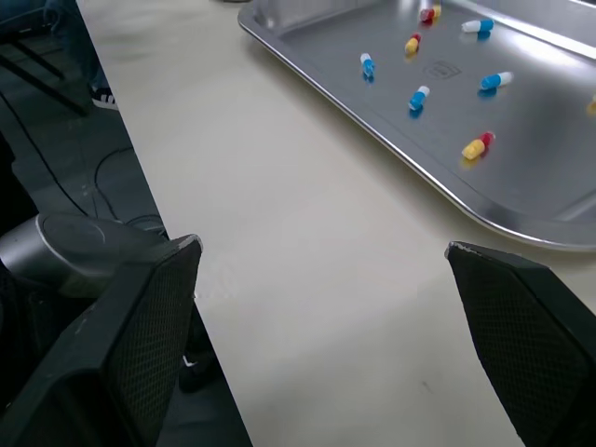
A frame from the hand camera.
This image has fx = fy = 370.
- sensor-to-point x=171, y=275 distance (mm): 80
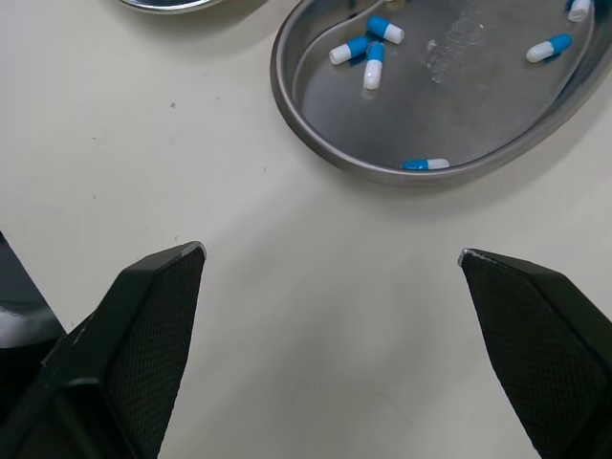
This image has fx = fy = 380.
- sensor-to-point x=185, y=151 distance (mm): 178
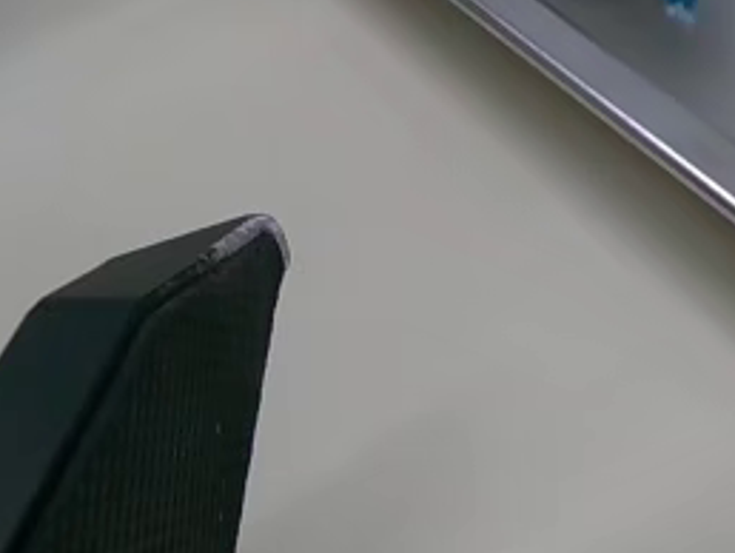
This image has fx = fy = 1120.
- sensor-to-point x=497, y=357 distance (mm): 180
